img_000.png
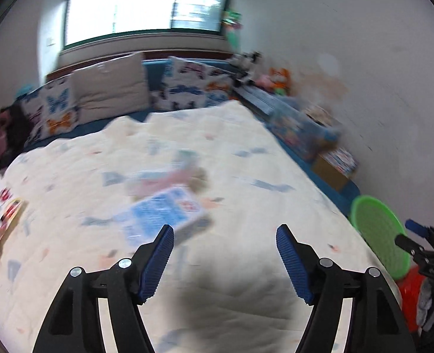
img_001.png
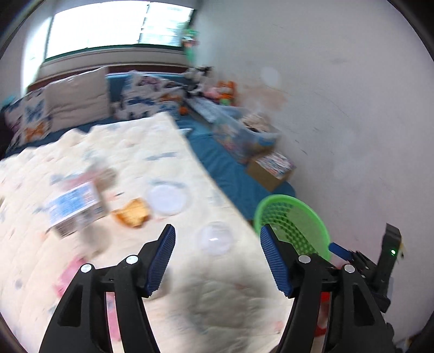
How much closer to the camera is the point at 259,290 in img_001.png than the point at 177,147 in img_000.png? 14.3 cm
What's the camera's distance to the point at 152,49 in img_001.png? 148.6 cm
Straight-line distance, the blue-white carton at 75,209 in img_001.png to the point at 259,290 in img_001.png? 33.8 cm
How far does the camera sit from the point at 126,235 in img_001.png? 24.6 cm
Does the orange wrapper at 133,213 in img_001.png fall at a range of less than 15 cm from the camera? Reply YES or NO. NO
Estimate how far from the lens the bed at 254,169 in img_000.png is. 35.9 cm
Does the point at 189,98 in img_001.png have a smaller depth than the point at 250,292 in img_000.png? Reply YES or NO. NO
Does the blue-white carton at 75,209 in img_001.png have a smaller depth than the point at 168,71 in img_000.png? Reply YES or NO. YES
